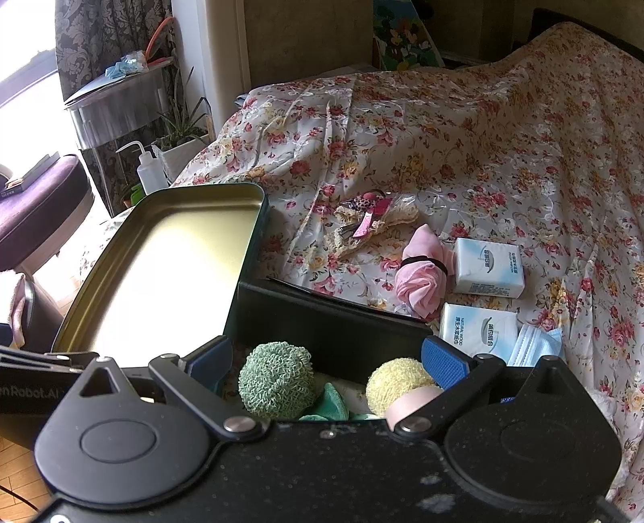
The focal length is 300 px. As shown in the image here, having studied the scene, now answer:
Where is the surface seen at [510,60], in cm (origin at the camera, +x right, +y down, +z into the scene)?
(50.1, -56.9, 57.9)

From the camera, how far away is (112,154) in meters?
0.798

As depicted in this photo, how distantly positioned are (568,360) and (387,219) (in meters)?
0.250

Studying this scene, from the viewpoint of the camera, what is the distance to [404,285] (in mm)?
265

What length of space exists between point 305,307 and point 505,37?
133.7 centimetres

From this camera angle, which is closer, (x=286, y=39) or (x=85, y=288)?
(x=85, y=288)

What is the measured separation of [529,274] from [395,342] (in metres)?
0.189

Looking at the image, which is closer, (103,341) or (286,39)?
(103,341)

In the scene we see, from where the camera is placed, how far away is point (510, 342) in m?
0.221

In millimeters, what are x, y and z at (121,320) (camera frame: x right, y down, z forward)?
(-230, 62, 268)

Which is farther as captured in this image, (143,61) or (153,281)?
(143,61)

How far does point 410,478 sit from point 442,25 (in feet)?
4.242

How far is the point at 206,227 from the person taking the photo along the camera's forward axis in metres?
0.360

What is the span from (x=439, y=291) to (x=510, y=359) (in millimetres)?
92

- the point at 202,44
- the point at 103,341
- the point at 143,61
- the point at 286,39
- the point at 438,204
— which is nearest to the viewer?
the point at 103,341

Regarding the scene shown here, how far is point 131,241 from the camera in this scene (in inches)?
13.59

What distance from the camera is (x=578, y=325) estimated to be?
23.4 centimetres

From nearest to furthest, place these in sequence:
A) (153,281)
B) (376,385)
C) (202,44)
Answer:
(376,385)
(153,281)
(202,44)

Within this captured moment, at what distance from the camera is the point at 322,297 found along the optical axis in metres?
0.255

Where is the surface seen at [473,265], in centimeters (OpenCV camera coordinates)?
(13.7, 0.1, 26.7)

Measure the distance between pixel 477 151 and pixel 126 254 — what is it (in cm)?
54.1

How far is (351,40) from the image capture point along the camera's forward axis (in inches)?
21.29

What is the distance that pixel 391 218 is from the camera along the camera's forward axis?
32.4cm
